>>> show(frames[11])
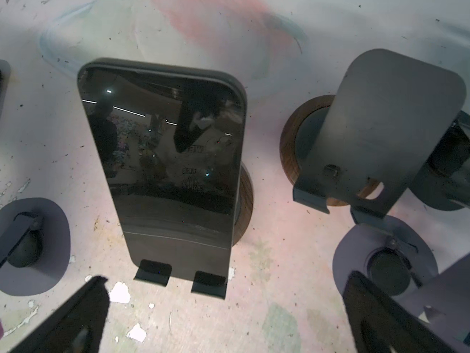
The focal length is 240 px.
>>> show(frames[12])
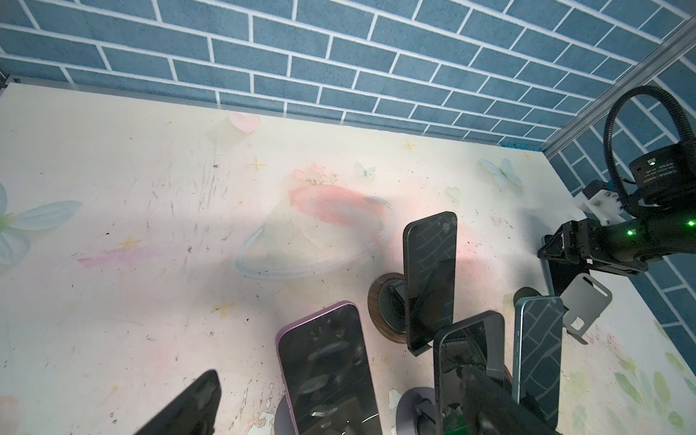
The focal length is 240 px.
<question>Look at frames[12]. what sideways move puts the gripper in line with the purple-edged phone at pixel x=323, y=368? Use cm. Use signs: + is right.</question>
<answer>-1.0</answer>
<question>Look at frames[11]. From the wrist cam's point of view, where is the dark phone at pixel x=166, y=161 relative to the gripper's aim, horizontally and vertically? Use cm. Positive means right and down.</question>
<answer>-2.4, -3.0</answer>
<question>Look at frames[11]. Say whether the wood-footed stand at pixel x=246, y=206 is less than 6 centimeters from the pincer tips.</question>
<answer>no</answer>
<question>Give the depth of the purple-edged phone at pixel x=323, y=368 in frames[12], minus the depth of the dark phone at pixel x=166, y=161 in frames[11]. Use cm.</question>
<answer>7.5</answer>
